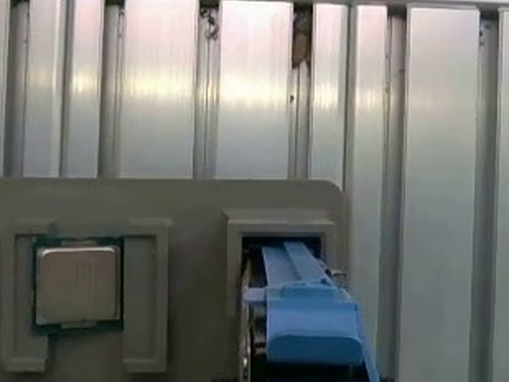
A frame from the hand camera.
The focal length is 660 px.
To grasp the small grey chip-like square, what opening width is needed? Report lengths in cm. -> approximately 3.1 centimeters
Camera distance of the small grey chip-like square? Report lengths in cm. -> approximately 25.5 centimeters
